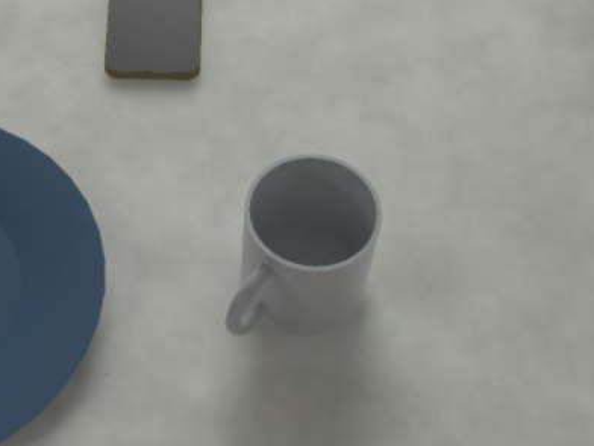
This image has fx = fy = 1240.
The phone @ (155,5) sits 92.9 cm from the camera.
Along the camera's viewing axis, point (9,267) is 81.0 cm out.
In the comparison between point (300,163) and point (287,105), the closer to the camera is point (300,163).
Along the camera's viewing axis, point (14,147) is 84.6 cm out.
